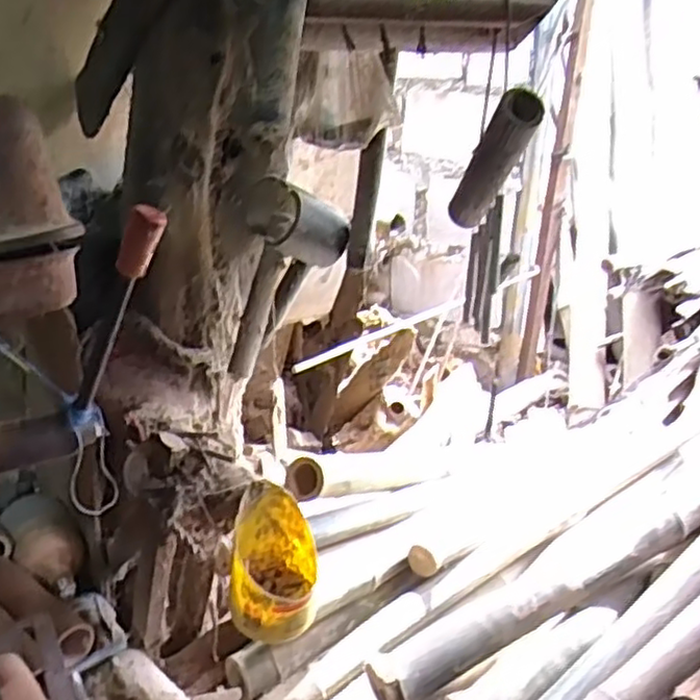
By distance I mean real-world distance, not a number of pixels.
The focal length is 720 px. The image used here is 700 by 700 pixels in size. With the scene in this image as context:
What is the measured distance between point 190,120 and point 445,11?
306 millimetres

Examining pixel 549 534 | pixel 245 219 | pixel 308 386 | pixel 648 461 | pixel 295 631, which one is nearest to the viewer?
pixel 295 631

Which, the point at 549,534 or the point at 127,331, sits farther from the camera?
the point at 549,534

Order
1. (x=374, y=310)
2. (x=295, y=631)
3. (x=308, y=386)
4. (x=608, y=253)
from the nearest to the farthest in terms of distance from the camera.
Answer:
(x=295, y=631) → (x=308, y=386) → (x=374, y=310) → (x=608, y=253)

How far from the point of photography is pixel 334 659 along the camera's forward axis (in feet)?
2.96

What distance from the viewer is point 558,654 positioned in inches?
33.21

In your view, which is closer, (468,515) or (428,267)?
(468,515)

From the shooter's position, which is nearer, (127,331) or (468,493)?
(127,331)

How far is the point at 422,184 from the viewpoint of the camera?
2198 millimetres

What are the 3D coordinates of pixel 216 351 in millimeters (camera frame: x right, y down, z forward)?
(-170, 2, 921)

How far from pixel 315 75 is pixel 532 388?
1.87 m

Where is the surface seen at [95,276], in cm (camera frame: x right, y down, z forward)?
(-32.7, -9.4, 93.0)

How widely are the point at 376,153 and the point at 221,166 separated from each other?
0.19 metres

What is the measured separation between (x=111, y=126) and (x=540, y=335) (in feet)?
4.99

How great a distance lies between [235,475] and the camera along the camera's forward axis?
779 mm

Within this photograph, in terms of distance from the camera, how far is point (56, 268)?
30.3 cm

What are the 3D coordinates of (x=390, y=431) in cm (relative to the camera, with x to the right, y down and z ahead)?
(8.3, 17.0, 150.3)

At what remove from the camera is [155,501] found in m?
0.74

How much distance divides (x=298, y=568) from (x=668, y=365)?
145.4cm

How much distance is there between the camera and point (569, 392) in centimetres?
230.2

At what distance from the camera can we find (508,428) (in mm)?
1917

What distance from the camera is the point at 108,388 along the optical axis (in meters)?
0.87

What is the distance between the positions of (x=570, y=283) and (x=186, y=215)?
5.718 ft
